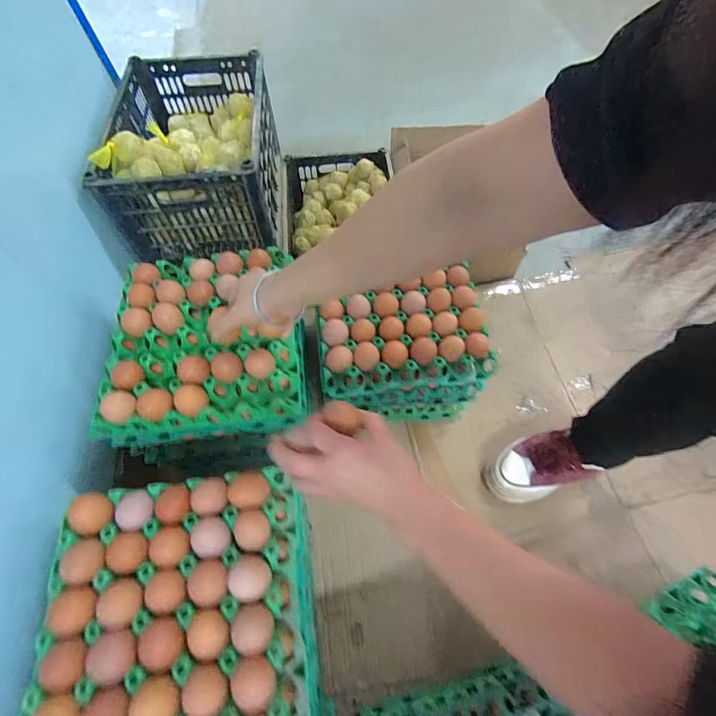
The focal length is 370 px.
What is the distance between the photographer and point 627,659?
21.8 centimetres

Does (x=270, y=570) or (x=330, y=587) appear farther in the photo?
(x=330, y=587)

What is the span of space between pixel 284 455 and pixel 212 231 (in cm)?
62.3

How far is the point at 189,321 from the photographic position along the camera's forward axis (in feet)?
1.88

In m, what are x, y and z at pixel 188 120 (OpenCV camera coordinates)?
(-0.415, -0.584, 0.898)

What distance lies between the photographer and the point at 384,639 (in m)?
0.62

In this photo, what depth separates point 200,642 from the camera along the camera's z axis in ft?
1.24

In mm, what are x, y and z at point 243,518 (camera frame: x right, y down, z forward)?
(-136, 190, 432)

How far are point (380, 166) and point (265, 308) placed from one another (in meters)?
0.81

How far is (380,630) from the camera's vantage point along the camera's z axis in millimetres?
623

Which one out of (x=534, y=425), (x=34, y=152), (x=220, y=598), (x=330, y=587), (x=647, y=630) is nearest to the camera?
(x=647, y=630)

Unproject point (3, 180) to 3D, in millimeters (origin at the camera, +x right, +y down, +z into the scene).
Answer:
(-894, -448, 922)

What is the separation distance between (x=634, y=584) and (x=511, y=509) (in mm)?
226

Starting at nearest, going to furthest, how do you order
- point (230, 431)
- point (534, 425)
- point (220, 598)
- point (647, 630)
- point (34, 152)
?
point (647, 630)
point (220, 598)
point (230, 431)
point (534, 425)
point (34, 152)

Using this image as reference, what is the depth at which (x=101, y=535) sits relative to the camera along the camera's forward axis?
1.390 ft

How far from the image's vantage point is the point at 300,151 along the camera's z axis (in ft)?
6.94

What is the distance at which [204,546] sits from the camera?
41.9 cm

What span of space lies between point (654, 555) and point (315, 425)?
0.72m

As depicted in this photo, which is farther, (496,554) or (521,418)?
(521,418)

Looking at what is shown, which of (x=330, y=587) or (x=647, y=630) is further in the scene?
(x=330, y=587)

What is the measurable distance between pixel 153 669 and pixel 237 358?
0.35 metres

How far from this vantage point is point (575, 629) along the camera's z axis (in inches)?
9.03

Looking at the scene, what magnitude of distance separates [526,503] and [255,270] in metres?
0.65
